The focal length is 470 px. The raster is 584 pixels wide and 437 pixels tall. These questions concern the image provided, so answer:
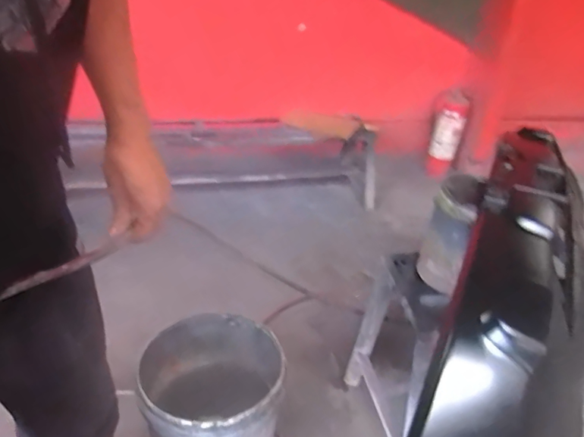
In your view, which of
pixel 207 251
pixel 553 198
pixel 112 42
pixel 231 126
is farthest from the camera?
pixel 231 126

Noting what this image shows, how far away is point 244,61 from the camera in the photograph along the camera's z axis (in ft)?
8.075

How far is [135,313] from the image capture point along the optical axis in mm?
1525

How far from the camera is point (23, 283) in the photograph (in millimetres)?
488

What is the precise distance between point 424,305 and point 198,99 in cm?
191.0

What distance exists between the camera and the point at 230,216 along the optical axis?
6.268ft

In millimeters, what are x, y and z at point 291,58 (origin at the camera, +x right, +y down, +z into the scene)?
(0, -784, 2407)

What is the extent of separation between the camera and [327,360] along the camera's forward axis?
1438mm

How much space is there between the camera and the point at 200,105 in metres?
2.527

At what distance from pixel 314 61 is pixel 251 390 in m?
1.772

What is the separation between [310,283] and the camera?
1679 millimetres

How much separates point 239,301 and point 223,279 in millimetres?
102

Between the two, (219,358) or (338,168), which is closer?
(219,358)

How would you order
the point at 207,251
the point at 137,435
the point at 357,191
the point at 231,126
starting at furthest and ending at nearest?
the point at 357,191 → the point at 231,126 → the point at 207,251 → the point at 137,435

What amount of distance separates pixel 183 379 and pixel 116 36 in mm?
786

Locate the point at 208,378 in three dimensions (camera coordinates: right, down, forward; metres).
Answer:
(-0.195, 0.373, 1.076)

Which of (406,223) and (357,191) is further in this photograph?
(357,191)

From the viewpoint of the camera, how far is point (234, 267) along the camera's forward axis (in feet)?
5.638

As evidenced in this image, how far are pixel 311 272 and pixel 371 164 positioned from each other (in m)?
0.667

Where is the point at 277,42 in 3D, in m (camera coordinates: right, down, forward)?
(-0.071, -0.859, 2.404)

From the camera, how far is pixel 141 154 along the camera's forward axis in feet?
1.849

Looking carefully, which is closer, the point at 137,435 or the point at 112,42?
the point at 112,42

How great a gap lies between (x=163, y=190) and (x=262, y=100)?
6.527 feet
